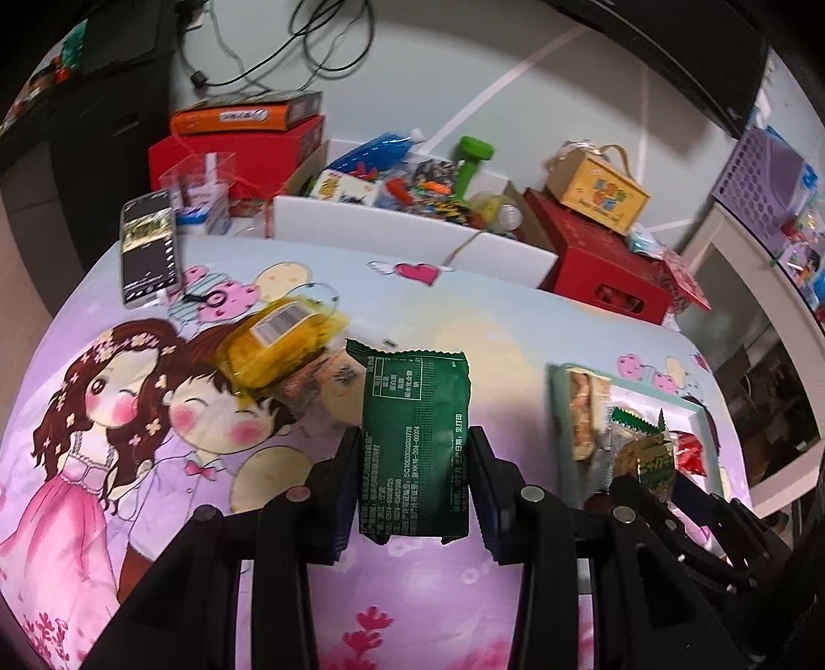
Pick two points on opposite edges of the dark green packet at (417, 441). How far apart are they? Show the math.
Actual size ≈ 3.8 cm
Edge pixels: (363, 443), (467, 440)
Size in the image = sqrt((467 - 363)^2 + (443 - 440)^2) = 104 px
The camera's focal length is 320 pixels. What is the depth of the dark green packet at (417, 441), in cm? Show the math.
Depth = focal length * actual size / size in the image = 320 * 3.8 / 104 = 11.7 cm
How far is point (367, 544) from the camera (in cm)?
18.8
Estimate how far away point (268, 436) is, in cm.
21.4
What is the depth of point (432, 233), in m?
0.396
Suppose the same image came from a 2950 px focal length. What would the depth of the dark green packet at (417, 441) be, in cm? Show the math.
Depth = focal length * actual size / size in the image = 2950 * 3.8 / 104 = 107.8 cm
